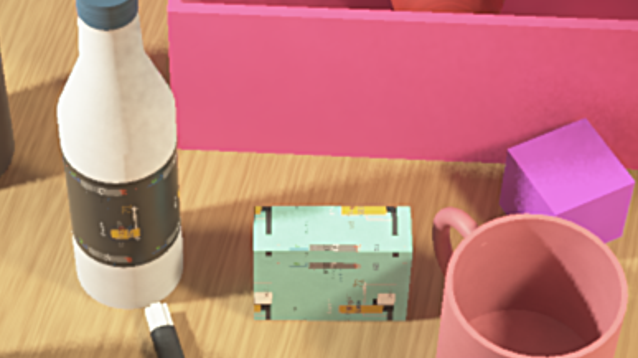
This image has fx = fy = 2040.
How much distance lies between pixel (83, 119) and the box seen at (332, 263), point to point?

I get 6.3 inches.

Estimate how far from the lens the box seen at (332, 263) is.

42.5 inches, roughly.

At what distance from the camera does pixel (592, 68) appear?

The camera is 44.2 inches from pixel (592, 68).

